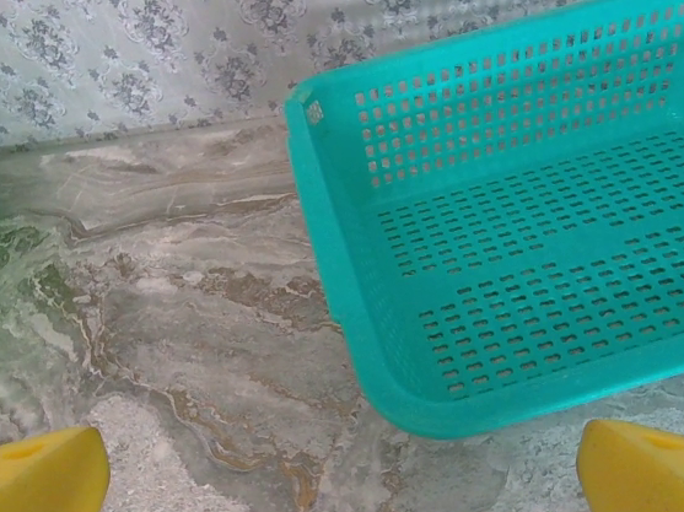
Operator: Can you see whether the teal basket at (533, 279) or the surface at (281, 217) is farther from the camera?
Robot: The surface at (281, 217)
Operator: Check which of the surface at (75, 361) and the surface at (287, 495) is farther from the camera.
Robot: The surface at (75, 361)
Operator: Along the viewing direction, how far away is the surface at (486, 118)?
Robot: 371 mm
